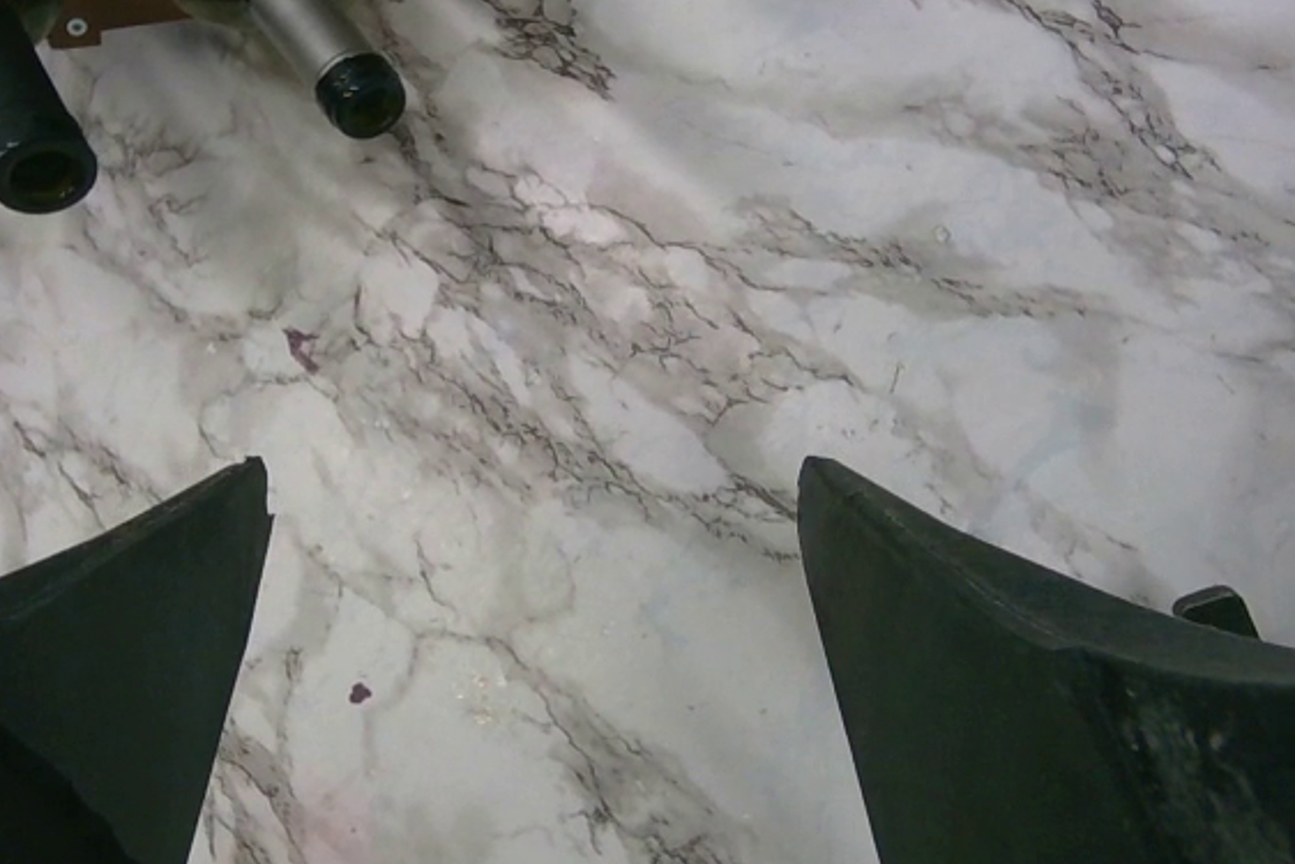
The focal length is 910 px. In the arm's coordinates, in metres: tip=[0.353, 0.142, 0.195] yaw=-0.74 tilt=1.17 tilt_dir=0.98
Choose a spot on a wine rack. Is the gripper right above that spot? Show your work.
Wine rack: at (100, 5)
Where the gripper would land: (728, 551)
Error right in the picture ~ -0.233 m
Error up in the picture ~ 0.227 m
Picture right, in the arm's axes = (cos(yaw), sin(yaw)) = (cos(-0.74), sin(-0.74)) = (0.738, -0.674)
Picture up, in the arm's axes = (-sin(yaw), cos(yaw)) = (0.674, 0.738)
Move = error right * picture right + error up * picture up = -0.233 * (0.738, -0.674) + 0.227 * (0.674, 0.738) = (-0.019, 0.325) m
New position = tip + move = (0.353, 0.142) + (-0.019, 0.325) = (0.334, 0.467) m
Distance to move = sqrt((-0.019)**2 + 0.325**2) = 0.326 m
Lined up (within 0.02 m)? 0.326 >= 0.02, so no
